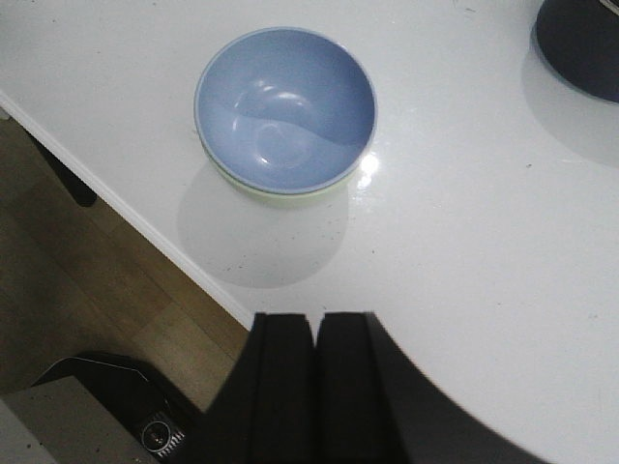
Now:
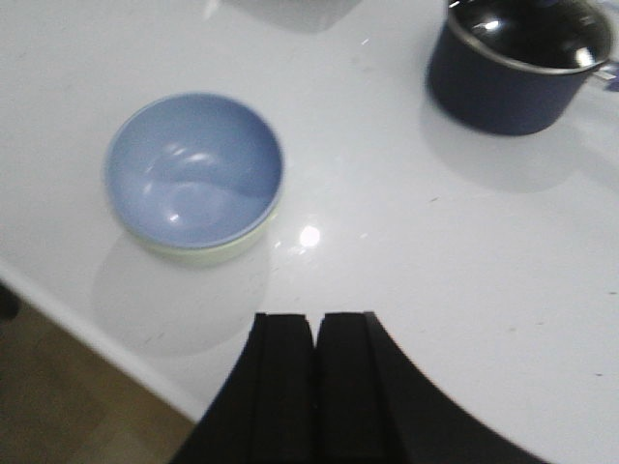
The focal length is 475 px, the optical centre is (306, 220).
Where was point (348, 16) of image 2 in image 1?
out of view
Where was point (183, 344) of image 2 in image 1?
[258, 281]
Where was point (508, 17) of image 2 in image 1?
out of view
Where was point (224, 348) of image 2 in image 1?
[296, 290]
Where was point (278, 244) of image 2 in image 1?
[357, 192]
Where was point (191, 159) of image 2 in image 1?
[279, 97]
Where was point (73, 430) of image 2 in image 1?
[141, 313]
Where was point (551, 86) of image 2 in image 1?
out of view
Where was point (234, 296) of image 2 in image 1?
[309, 241]
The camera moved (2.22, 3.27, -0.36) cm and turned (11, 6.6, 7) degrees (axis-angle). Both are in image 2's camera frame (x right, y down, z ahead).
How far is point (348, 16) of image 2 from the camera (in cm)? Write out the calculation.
Same point in image 1: out of view, so can't triangulate
Depth by eye ≈ 61.7 cm
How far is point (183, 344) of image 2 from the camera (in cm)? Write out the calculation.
Same point in image 1: (258, 281)
Lens distortion: small
Without the rotation = (258, 281) rotated by (-11, -6.6, -7) degrees = (212, 389)
Shift in y = 389 − 344 = 45 px
Pixels from centre = 389 − 220 = 169 px
Depth = (focal length × move down − pixels from centre × move ahead) / shift = (475 × 3.27 − 169 × (-0.36)) / 45 = (1553.25 − (-60.84)) / 45 = 1614.09 / 45 = 35.9 cm
